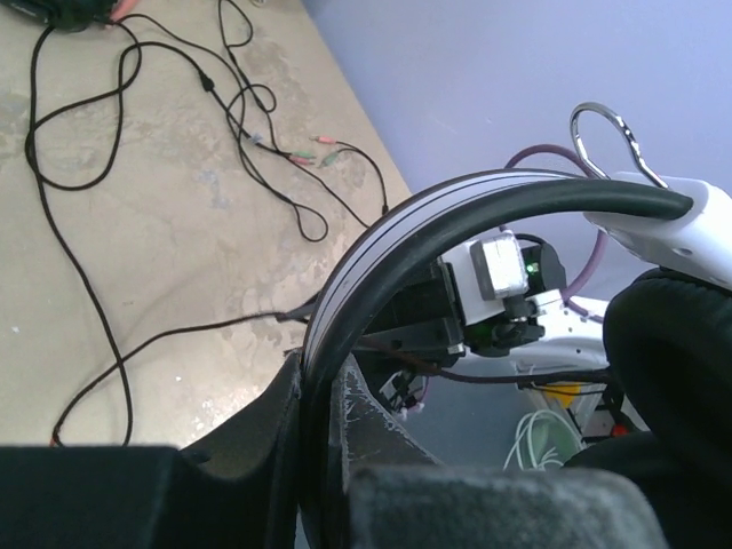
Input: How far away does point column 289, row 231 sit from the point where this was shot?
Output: 0.697 meters
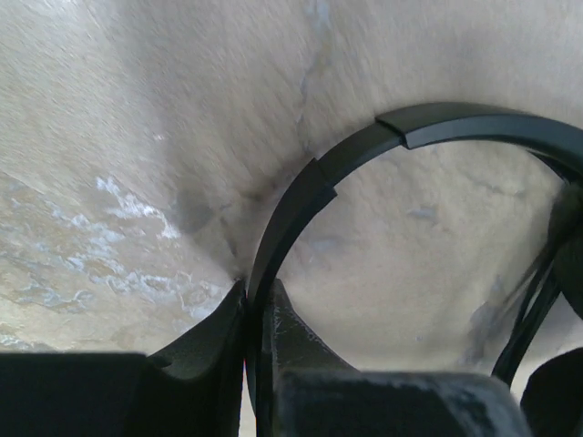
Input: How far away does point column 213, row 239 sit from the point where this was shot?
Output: 0.135 meters
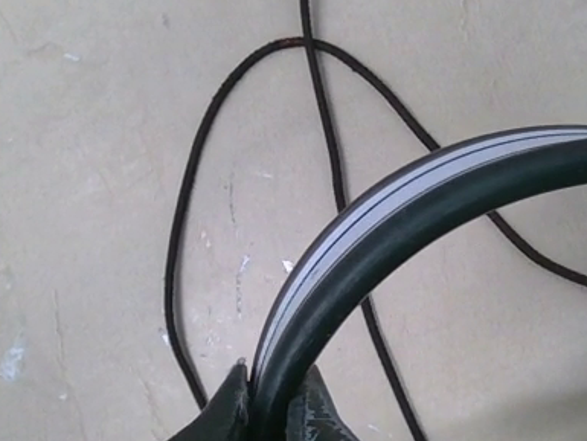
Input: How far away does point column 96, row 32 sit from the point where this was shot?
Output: 0.344 meters
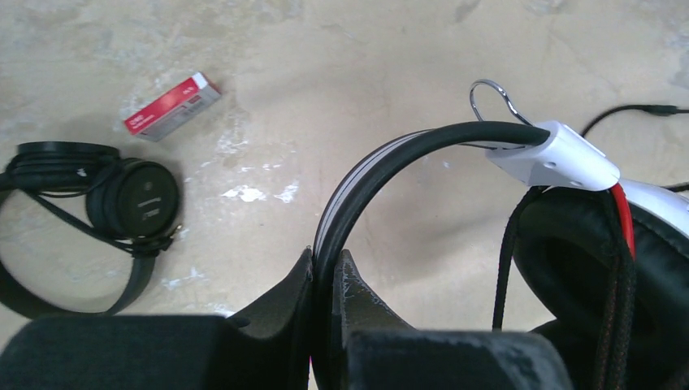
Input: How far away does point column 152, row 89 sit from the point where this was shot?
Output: 0.320 meters
